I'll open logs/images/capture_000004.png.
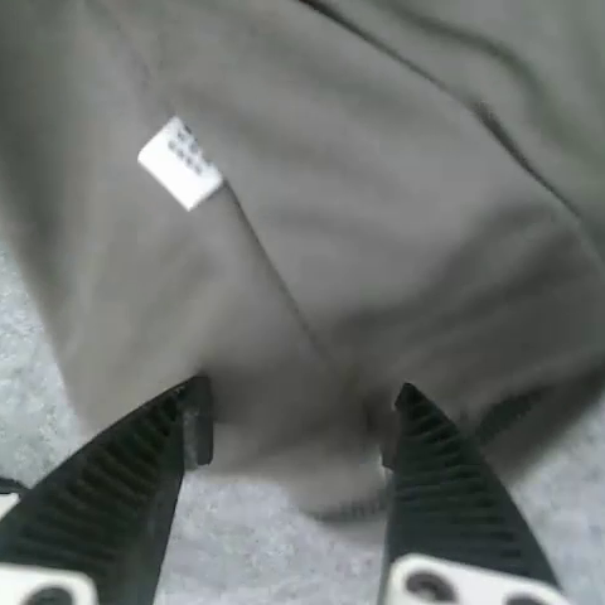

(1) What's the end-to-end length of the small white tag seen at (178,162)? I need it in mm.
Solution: 20
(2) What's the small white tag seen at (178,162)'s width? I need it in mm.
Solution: 14
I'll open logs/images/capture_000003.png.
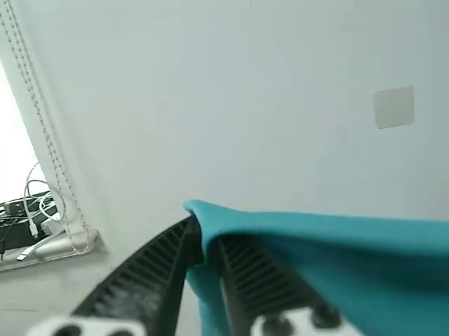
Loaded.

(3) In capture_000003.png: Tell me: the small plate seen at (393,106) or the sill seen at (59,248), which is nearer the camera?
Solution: small plate
